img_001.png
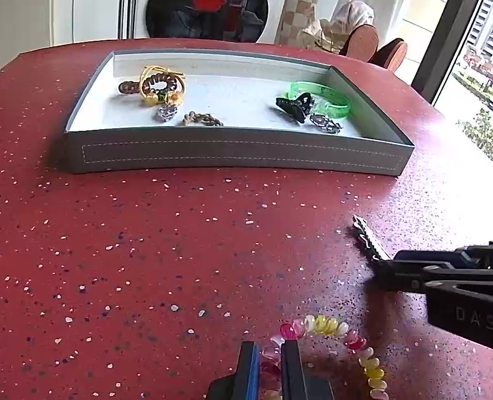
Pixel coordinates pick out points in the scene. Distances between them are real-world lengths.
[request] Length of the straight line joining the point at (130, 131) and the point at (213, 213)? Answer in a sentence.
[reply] The distance separating the point at (130, 131) and the point at (213, 213) is roughly 82 millimeters.
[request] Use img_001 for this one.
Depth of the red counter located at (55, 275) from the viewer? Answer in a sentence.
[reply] In camera coordinates, the red counter located at (55, 275) has a depth of 160 millimeters.
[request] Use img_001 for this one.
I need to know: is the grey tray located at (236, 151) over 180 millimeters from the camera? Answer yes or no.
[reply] Yes.
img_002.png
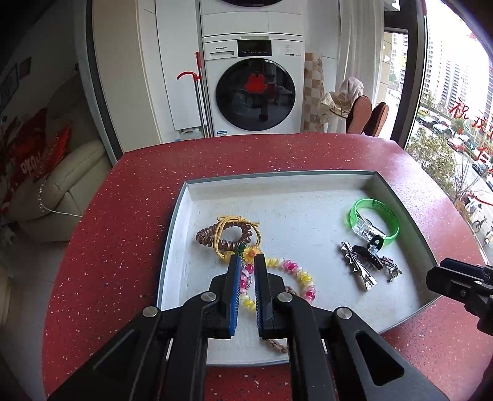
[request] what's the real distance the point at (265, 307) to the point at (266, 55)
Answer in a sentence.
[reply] Measured point to point, the point at (265, 307) and the point at (266, 55) are 1209 millimeters apart.
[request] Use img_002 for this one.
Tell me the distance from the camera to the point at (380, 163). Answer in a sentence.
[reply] In camera coordinates, the point at (380, 163) has a depth of 329 millimeters.
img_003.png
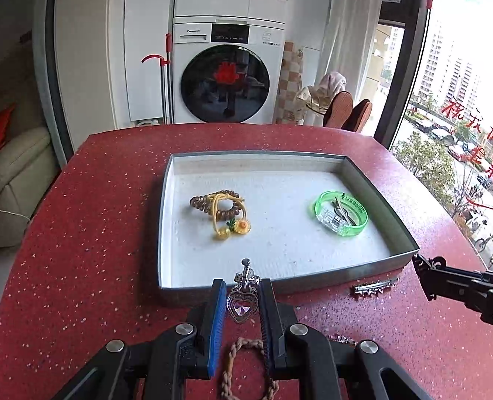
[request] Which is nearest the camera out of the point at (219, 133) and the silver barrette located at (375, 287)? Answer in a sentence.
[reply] For the point at (219, 133) versus the silver barrette located at (375, 287), closer to the camera is the silver barrette located at (375, 287).
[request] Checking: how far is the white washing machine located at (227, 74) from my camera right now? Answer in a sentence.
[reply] Seen from the camera, the white washing machine located at (227, 74) lies at a depth of 1122 millimeters.
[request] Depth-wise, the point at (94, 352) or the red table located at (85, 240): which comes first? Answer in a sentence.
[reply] Out of the point at (94, 352) and the red table located at (85, 240), closest to the camera is the point at (94, 352).
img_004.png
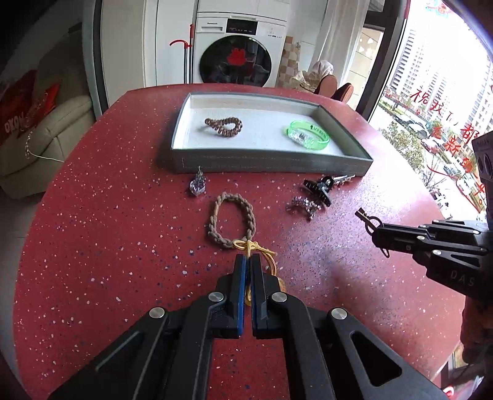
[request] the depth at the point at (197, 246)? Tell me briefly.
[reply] The camera depth at the point at (197, 246) is 166 millimeters.
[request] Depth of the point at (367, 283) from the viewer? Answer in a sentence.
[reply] The camera is separated from the point at (367, 283) by 161 millimeters.
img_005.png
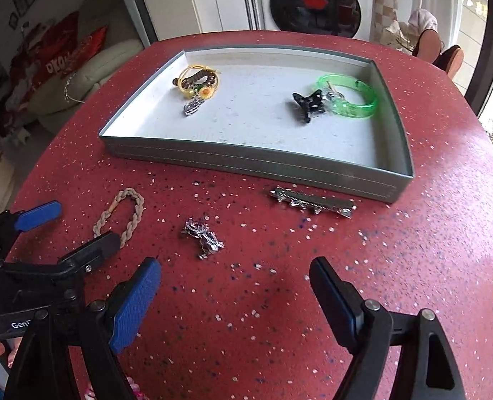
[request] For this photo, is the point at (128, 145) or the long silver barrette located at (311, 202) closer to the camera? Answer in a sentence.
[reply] Looking at the point at (128, 145) and the long silver barrette located at (311, 202), what sits nearer the lens is the long silver barrette located at (311, 202).
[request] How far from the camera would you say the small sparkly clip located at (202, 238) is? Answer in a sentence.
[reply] From the look of it, the small sparkly clip located at (202, 238) is 146 millimeters from the camera.
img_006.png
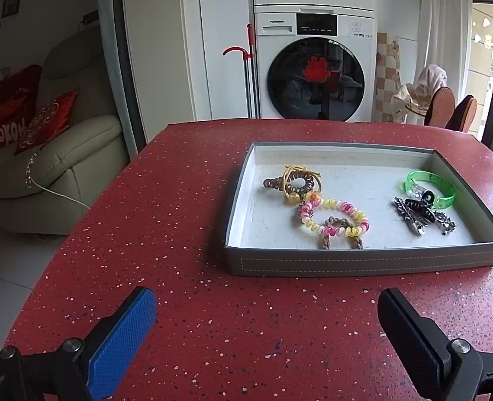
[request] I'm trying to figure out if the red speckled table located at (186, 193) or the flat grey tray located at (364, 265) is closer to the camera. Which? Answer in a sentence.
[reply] The red speckled table located at (186, 193) and the flat grey tray located at (364, 265) differ in depth, and the closer of them is the flat grey tray.
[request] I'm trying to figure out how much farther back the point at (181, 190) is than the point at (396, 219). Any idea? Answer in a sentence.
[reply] In this image, the point at (181, 190) is behind the point at (396, 219) by roughly 97 millimeters.
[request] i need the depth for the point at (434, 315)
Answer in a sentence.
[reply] In this image, the depth of the point at (434, 315) is roughly 168 millimeters.
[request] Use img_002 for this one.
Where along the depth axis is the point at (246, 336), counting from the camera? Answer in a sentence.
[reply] The point at (246, 336) appears at a camera distance of 141 millimeters.
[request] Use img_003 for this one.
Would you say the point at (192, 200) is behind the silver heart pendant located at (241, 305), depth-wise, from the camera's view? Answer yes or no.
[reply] Yes.
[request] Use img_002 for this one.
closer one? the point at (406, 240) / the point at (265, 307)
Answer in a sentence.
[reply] For the point at (406, 240) versus the point at (265, 307), closer to the camera is the point at (265, 307).
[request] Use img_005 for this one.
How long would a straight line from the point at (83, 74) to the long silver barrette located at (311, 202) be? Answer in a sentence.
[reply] In the real scene, the point at (83, 74) and the long silver barrette located at (311, 202) are separated by 1130 millimeters, point to point.
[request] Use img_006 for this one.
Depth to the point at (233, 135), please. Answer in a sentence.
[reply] Along the camera's viewing axis, the point at (233, 135) is 507 millimeters out.
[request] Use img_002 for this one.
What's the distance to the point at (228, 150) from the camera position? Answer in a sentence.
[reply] Seen from the camera, the point at (228, 150) lies at a depth of 364 millimeters.
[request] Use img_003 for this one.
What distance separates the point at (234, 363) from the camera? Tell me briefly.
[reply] The point at (234, 363) is at a depth of 148 millimeters.
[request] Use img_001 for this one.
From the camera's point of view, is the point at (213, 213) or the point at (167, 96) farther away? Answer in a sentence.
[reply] Given the point at (167, 96) and the point at (213, 213), the farther one from the lens is the point at (167, 96).
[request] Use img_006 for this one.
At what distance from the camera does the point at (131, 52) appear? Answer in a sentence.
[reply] The point at (131, 52) lies at roughly 940 millimeters from the camera.
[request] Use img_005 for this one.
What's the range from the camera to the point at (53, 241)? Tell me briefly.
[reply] The point at (53, 241) sits 171 millimeters from the camera.
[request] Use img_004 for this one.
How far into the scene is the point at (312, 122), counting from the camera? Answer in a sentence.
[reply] The camera is separated from the point at (312, 122) by 364 millimeters.
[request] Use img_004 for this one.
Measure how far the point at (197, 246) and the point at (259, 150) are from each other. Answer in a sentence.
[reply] Taking depth into account, the point at (197, 246) and the point at (259, 150) are 123 millimeters apart.
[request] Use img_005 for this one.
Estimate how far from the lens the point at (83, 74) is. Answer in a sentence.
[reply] From the lens, the point at (83, 74) is about 687 millimeters away.
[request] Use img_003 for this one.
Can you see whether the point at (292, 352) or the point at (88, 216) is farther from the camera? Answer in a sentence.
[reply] Depth comparison of the point at (292, 352) and the point at (88, 216): the farther is the point at (88, 216).
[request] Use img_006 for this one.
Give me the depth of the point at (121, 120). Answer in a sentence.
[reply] The photo places the point at (121, 120) at a depth of 1136 millimeters.
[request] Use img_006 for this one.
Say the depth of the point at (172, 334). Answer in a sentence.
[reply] The photo places the point at (172, 334) at a depth of 189 millimeters.
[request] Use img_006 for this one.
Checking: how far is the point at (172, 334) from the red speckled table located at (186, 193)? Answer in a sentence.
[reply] The direct distance between the point at (172, 334) and the red speckled table located at (186, 193) works out to 204 millimeters.
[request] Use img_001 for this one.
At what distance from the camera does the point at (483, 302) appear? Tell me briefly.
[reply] The camera depth at the point at (483, 302) is 90 millimeters.
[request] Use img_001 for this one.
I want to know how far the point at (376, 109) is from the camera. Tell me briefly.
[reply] The point at (376, 109) is at a depth of 330 millimeters.
